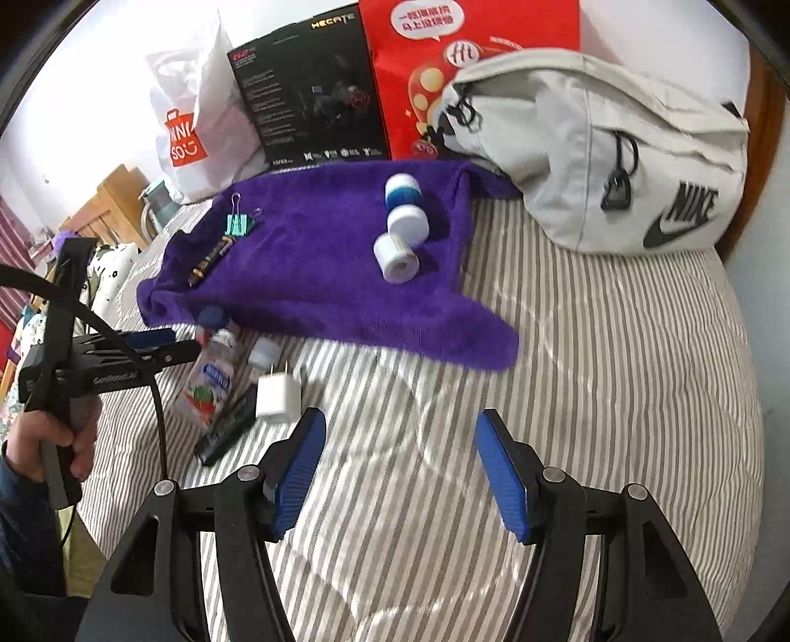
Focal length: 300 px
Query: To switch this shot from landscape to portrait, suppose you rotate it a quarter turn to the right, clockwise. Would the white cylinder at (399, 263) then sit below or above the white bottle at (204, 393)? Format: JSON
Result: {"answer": "below"}
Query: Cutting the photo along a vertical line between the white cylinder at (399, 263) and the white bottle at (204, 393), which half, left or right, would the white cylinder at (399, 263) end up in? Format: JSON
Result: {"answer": "right"}
